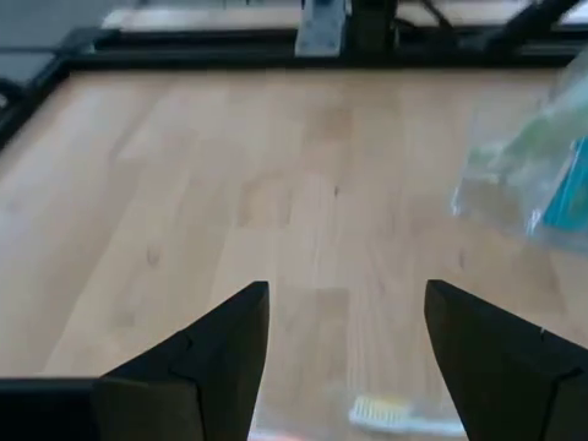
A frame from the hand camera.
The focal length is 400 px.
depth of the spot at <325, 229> Its depth is about 0.306 m.
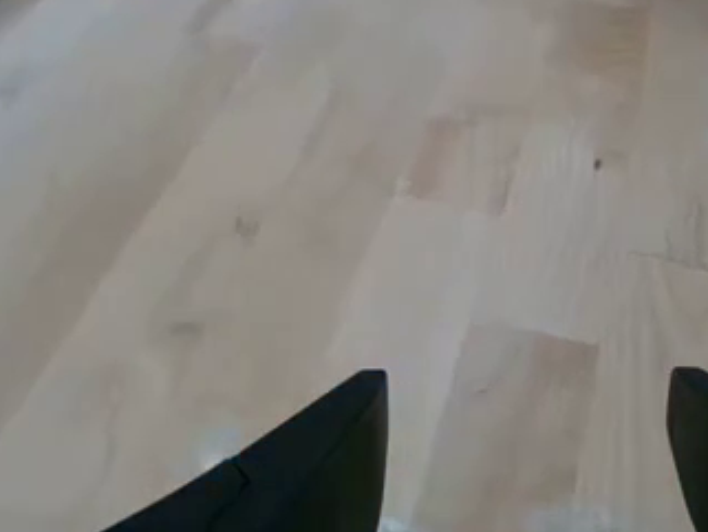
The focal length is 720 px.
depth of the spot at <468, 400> Its depth is about 0.244 m.
